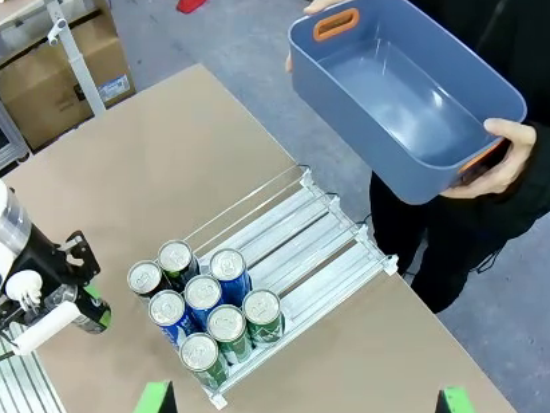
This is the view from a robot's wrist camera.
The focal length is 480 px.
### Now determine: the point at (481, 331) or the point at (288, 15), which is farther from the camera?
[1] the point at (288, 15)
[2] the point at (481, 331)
1

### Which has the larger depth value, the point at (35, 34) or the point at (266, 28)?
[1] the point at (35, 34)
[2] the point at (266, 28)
2

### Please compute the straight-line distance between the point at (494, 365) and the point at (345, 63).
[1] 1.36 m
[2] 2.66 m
1

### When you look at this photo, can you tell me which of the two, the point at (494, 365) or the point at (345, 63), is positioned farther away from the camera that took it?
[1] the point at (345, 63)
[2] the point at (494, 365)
2

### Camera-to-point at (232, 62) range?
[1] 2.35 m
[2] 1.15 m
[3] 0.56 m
1

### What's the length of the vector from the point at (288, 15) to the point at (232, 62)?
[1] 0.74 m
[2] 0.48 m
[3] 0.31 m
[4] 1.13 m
2

